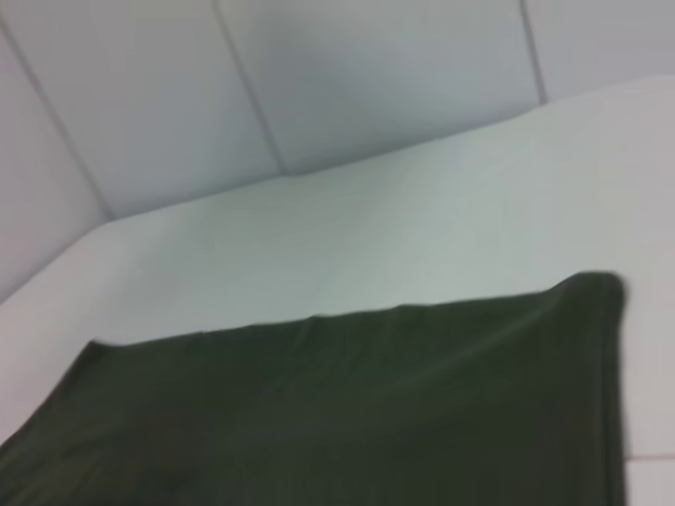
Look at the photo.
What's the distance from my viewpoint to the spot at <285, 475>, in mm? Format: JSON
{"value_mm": 401}
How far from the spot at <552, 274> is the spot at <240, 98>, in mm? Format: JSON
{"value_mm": 598}
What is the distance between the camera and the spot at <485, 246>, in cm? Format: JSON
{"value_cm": 56.6}
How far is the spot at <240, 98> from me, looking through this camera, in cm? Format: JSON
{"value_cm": 93.9}
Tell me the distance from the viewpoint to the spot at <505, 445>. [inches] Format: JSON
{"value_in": 14.1}
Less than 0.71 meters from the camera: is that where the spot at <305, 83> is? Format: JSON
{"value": false}
